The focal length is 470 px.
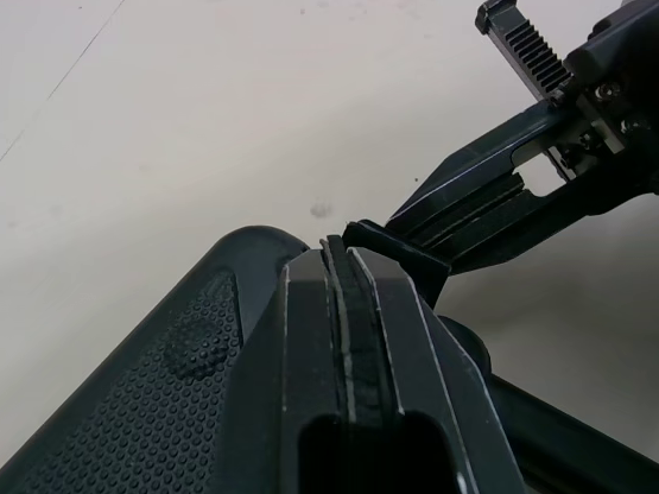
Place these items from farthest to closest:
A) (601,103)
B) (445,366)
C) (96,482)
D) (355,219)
(355,219) → (601,103) → (96,482) → (445,366)

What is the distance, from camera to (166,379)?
94 millimetres

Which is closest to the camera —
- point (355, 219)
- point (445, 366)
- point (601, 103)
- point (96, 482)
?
point (445, 366)

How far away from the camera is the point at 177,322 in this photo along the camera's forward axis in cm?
10.2

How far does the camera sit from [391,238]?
4.54 inches

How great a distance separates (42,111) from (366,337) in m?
0.229

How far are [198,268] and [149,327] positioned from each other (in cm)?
1.7

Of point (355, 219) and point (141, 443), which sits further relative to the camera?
point (355, 219)

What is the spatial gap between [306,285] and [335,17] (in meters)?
0.210

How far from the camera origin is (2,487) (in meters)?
0.086

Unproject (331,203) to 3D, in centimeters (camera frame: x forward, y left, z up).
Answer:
(17.2, -0.1, 1.6)

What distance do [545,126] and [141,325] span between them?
0.111 m

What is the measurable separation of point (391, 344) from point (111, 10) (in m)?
0.284

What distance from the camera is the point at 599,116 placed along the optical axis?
115 millimetres

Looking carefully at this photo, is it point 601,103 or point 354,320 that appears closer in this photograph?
point 354,320

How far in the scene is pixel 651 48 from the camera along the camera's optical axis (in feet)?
0.342

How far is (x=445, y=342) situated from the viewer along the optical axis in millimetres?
64

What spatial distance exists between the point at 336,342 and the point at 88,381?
64 millimetres

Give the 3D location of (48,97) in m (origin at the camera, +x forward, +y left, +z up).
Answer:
(0.229, 0.138, 0.073)

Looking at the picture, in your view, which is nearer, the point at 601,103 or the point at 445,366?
the point at 445,366

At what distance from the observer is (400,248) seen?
115mm

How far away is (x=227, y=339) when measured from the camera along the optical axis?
97mm

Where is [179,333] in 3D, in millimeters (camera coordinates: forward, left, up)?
(100, 32, -18)
